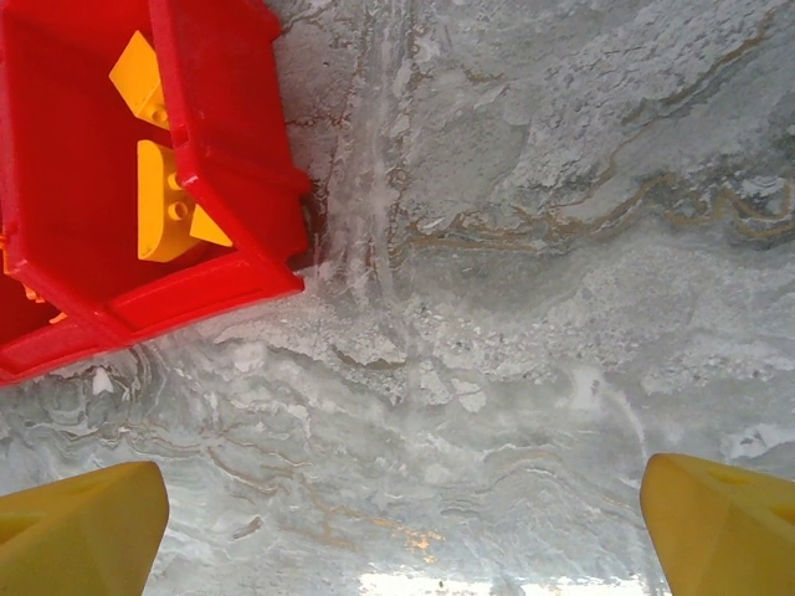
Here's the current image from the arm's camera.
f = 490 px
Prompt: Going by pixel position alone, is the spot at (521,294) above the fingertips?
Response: Yes.

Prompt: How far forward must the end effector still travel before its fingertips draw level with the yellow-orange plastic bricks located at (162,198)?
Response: That'd be 17.2cm.

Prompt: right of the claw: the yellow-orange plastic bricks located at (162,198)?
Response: No.

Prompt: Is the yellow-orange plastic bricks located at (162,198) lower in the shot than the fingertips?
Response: No.

